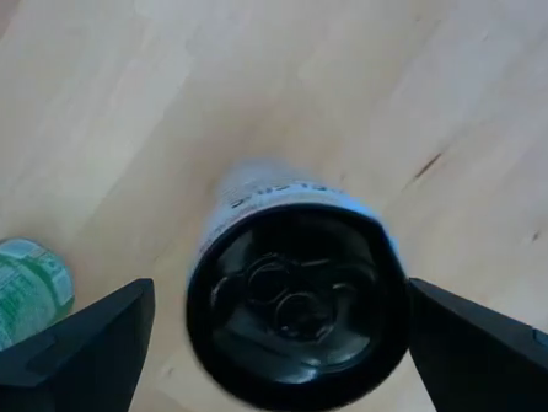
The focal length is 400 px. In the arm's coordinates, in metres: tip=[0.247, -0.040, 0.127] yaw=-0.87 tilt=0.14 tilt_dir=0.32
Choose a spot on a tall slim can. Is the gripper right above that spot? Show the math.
Tall slim can: pixel (296, 295)
Where the gripper would land: (272, 294)
Offset right in the picture ≈ 0.004 m
Offset up in the picture ≈ 0.003 m
Picture right, in the arm's axes = (cos(yaw), sin(yaw)) = (cos(-0.87), sin(-0.87)) = (0.645, -0.764)
Picture up, in the arm's axes = (-sin(yaw), cos(yaw)) = (0.764, 0.645)
Move = offset right · picture right + offset up · picture up = 0.004 · (0.645, -0.764) + 0.003 · (0.764, 0.645) = (0.005, -0.001) m
Goal = tip + move = (0.247, -0.040) + (0.005, -0.001) = (0.252, -0.041) m
Distance to move = √(0.005² + (-0.001)²) = 0.005 m
Lined up (within 0.02 m)? 0.005 < 0.02, so yes
